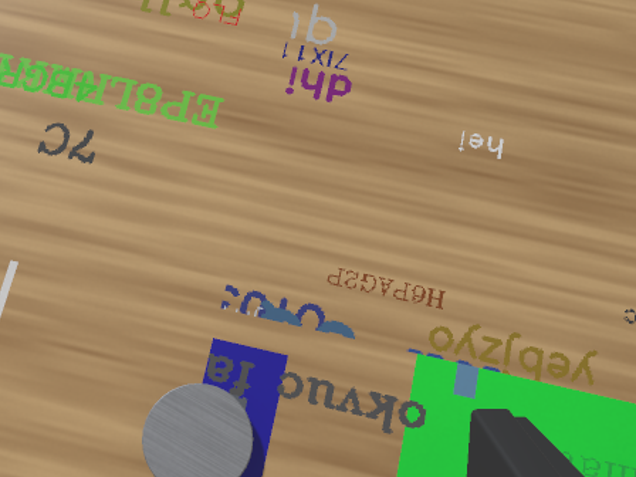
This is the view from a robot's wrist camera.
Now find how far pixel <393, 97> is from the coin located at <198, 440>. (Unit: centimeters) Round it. 8 cm
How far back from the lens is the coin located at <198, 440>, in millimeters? 151 mm
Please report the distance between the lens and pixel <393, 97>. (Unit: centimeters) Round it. 18 cm
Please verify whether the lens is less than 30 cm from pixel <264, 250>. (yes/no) Yes
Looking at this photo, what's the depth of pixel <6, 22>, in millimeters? 178 mm
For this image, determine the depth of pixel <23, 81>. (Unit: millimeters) 174 mm
